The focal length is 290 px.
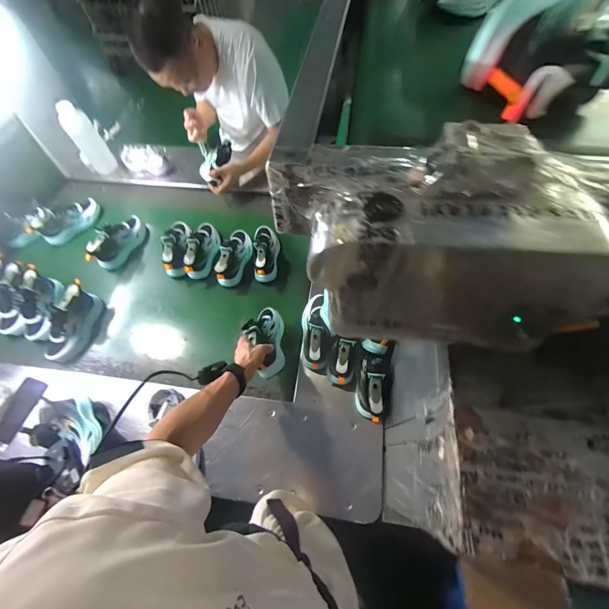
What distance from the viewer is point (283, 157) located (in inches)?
11.12

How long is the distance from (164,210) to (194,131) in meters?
0.312

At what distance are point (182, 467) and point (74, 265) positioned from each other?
3.677ft

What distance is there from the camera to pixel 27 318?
2.988 feet

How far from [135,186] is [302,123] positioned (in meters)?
1.073

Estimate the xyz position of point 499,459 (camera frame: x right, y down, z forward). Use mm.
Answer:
(239, 190, 360)

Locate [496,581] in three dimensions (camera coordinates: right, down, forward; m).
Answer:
(0.504, 0.728, 0.773)

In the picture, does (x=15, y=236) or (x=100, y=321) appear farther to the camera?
(x=15, y=236)

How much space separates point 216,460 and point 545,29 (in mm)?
937

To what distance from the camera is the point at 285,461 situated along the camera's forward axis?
2.403 ft

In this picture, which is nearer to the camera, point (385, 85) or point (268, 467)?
point (385, 85)

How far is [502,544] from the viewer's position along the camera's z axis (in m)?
0.322

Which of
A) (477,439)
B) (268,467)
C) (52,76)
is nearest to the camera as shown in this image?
(477,439)

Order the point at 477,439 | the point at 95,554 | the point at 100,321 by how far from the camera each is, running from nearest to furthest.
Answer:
1. the point at 95,554
2. the point at 477,439
3. the point at 100,321

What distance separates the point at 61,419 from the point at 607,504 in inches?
38.80

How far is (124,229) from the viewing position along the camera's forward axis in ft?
3.350

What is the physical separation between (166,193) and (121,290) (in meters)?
0.427

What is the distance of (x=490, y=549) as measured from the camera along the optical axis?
31.9 cm

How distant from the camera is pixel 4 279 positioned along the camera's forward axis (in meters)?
0.900

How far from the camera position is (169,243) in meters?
0.943

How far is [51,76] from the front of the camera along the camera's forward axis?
1029mm

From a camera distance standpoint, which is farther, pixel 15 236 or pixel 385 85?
pixel 15 236

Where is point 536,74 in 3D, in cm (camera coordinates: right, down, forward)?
(21.3, -21.1, 27.0)
